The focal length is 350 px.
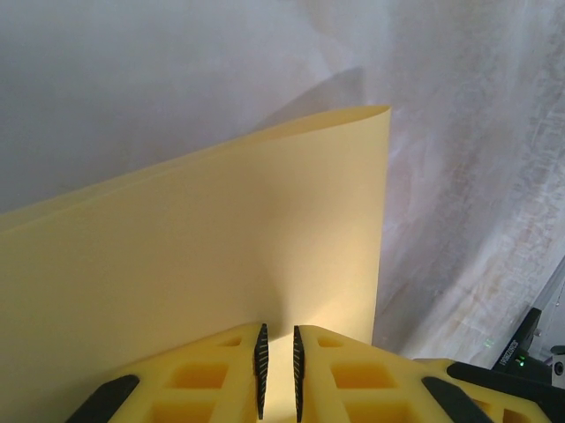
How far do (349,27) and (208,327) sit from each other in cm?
7.7

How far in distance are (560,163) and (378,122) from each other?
285 millimetres

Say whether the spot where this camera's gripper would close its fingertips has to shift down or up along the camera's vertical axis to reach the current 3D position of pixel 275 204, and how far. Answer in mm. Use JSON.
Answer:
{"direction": "up", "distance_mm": 37}

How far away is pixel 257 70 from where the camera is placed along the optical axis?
0.069m

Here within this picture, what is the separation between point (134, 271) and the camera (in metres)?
0.062

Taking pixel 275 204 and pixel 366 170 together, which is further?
pixel 366 170

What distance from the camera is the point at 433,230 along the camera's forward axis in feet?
0.496

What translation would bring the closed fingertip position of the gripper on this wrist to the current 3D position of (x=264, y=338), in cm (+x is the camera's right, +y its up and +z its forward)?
(-0.4, 0.4, -1.0)

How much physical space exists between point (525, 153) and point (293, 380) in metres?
0.204

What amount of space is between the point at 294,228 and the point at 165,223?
0.034m

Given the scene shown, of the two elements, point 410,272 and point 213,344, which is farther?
point 410,272

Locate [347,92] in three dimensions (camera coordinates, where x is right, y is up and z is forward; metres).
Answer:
(0.018, 0.031, 0.089)

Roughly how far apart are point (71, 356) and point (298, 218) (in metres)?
0.055

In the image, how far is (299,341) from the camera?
0.266 ft

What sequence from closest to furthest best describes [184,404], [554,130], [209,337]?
[184,404], [209,337], [554,130]

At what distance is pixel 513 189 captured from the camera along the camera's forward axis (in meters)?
0.219

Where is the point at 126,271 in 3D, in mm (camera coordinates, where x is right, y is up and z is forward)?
(-27, -10, 61)

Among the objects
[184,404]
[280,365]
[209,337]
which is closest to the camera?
[184,404]

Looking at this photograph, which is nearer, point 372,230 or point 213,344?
point 213,344

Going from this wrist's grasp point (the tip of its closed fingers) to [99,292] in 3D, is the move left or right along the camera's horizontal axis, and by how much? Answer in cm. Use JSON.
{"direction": "left", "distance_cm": 3.1}

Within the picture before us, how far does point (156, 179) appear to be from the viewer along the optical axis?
61mm

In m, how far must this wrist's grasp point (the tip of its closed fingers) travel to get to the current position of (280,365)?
0.013

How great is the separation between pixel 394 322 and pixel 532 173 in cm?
17.2

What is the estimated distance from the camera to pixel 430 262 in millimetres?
161

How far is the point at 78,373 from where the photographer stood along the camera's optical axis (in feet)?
0.198

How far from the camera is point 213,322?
7.9cm

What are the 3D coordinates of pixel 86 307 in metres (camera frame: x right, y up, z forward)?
(-0.032, -0.016, 0.058)
